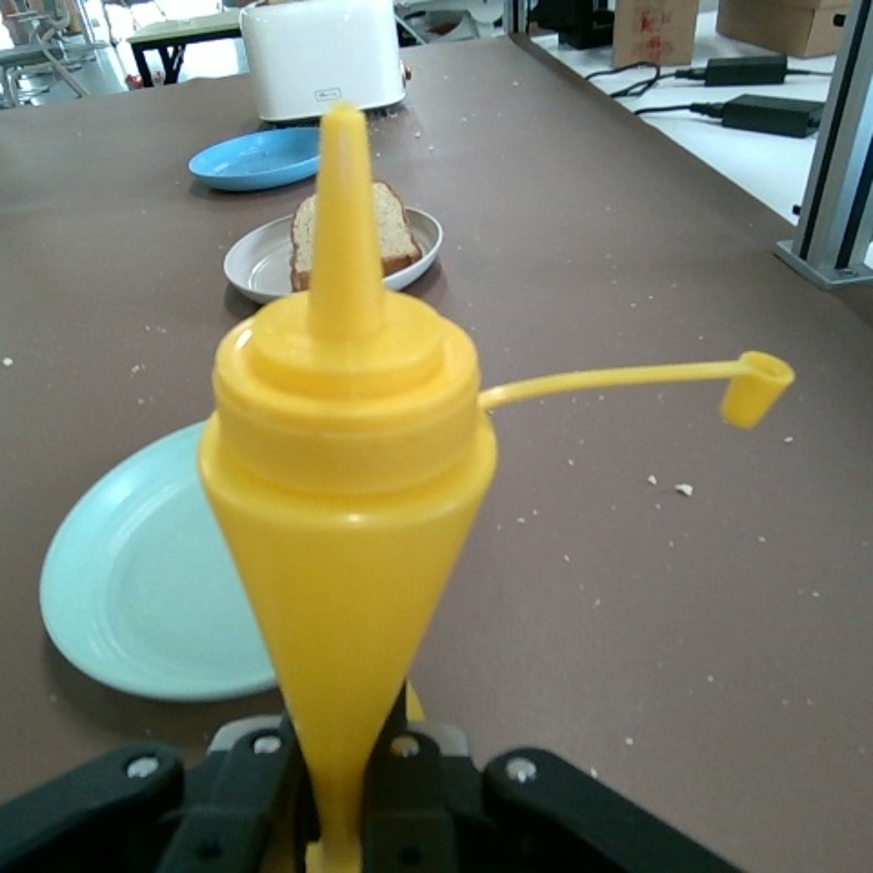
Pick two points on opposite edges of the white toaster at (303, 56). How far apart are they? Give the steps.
True span ≈ 22.2 cm
Edge pixels: (248, 65), (397, 42)
Span in the image = √((397 - 248)² + (65 - 42)²) = 151 px
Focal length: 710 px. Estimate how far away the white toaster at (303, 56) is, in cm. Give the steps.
Depth = focal length · true span / span in the image = 710 · 22.2 / 151 = 104.4 cm
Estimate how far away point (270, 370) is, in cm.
9.1
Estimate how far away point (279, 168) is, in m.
0.84
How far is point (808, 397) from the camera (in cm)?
42.9
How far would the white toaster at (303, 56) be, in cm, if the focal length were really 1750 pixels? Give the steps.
Depth = focal length · true span / span in the image = 1750 · 22.2 / 151 = 257.3 cm
